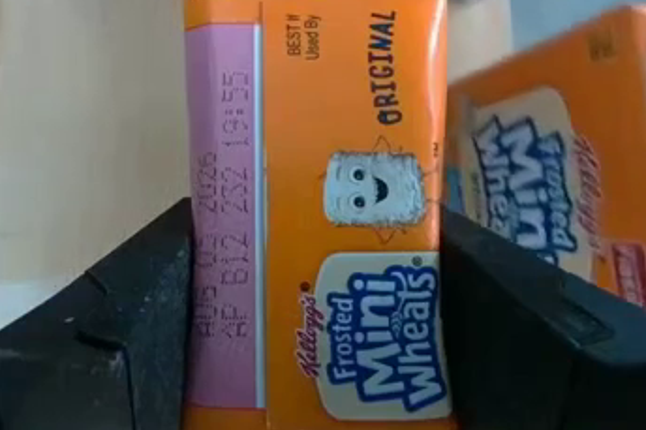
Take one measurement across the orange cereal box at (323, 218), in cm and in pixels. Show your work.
Actual size ≈ 3.5 cm
Opposite edges: (194, 222), (439, 216)
Size in pixels = √((439 − 194)² + (222 − 216)²) = 245 px
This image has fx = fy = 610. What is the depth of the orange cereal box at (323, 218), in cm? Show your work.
Distance from the camera = focal length × actual size / size in pixels = 610 × 3.5 / 245 = 8.7 cm
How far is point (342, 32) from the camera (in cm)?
9.0
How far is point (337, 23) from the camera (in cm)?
9.0
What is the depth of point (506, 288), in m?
0.072
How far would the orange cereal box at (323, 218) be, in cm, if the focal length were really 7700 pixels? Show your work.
Distance from the camera = focal length × actual size / size in pixels = 7700 × 3.5 / 245 = 110.0 cm
